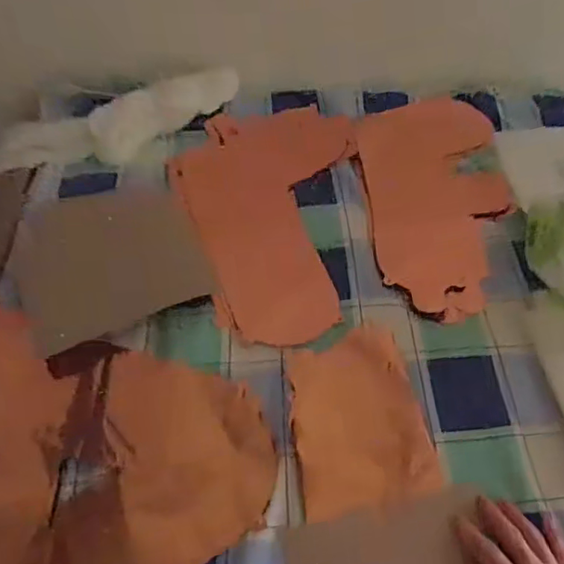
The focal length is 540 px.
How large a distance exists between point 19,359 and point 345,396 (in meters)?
0.39

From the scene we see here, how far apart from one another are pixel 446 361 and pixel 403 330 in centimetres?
6.0

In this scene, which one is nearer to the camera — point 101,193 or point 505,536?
point 505,536

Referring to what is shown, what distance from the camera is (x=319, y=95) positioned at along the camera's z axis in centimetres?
90.8

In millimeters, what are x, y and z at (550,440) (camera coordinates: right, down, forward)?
(270, 159, 495)

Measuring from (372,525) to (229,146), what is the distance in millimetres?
584

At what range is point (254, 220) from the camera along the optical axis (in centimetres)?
73.3

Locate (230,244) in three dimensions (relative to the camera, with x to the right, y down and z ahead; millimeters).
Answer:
(-59, -44, 705)

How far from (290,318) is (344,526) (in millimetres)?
241

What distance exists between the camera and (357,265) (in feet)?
2.20

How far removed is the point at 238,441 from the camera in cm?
52.0

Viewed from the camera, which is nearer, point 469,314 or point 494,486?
point 494,486

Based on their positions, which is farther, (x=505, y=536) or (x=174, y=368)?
(x=174, y=368)

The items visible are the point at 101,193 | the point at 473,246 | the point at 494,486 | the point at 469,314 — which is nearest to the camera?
the point at 494,486

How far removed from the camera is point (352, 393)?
544 millimetres

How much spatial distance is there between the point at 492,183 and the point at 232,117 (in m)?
0.41

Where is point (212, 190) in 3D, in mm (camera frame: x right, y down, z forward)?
(-88, -120, 780)

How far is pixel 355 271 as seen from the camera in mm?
665

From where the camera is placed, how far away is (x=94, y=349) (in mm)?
607

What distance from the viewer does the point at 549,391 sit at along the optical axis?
1.726ft

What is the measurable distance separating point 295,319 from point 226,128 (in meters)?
0.38

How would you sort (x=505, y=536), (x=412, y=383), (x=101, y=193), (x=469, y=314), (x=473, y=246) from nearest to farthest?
(x=505, y=536), (x=412, y=383), (x=469, y=314), (x=473, y=246), (x=101, y=193)

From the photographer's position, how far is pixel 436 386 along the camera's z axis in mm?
556
